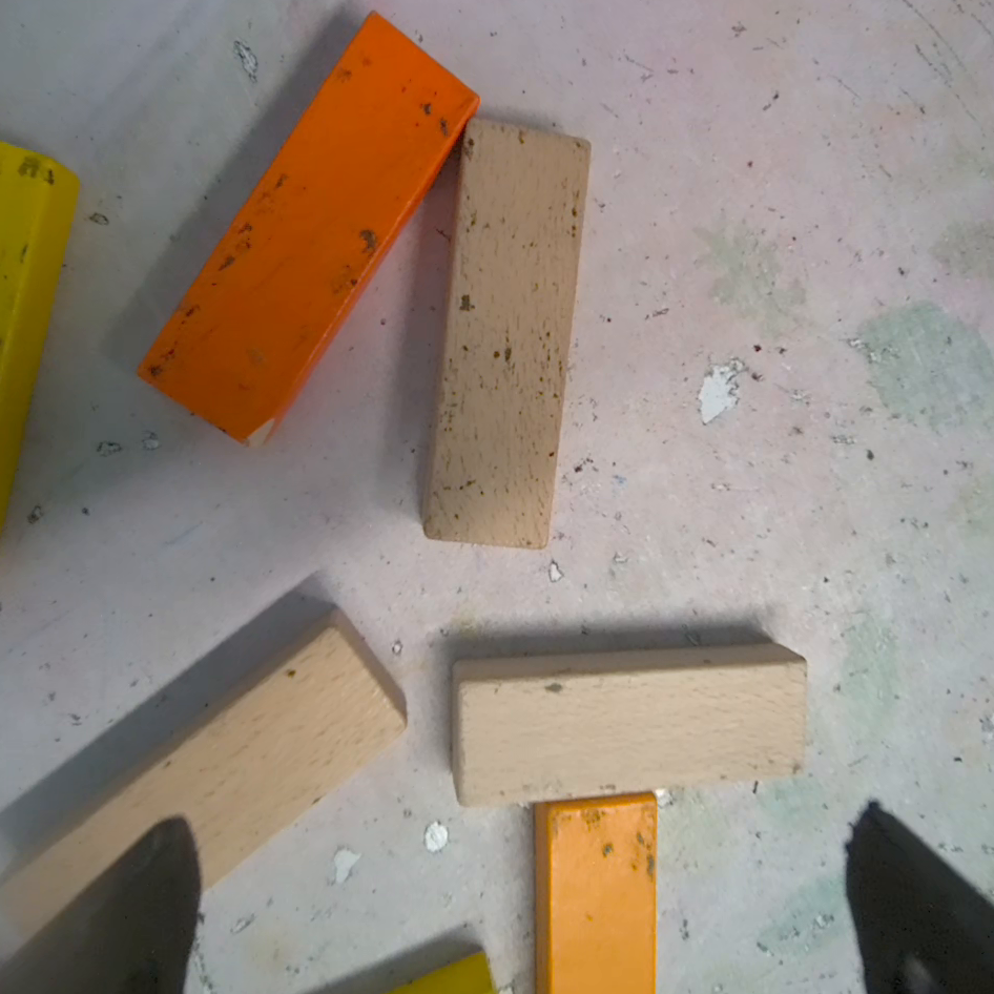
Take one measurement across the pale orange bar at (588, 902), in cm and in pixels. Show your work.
Actual size ≈ 3.1 cm
Edges: (535, 902), (657, 902)
Size in pixels = 657 - 535 = 122 px
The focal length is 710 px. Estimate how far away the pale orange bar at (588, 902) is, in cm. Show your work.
Distance = focal length * actual size / size in pixels = 710 * 3.1 / 122 = 18.0 cm
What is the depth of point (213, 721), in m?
0.15
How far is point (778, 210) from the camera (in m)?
0.18
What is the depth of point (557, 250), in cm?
15.9
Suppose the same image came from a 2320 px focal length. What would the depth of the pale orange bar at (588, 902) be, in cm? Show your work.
Distance = focal length * actual size / size in pixels = 2320 * 3.1 / 122 = 59.0 cm
